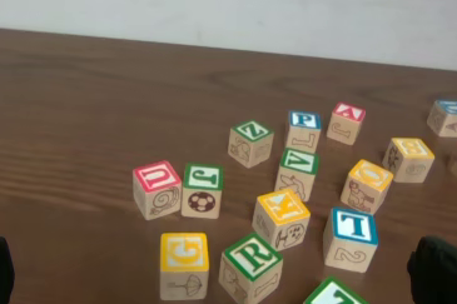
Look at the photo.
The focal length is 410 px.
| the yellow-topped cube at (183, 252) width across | 2.9 centimetres. |
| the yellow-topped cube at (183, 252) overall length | 4.1 centimetres. |
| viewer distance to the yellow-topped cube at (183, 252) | 25.8 centimetres. |
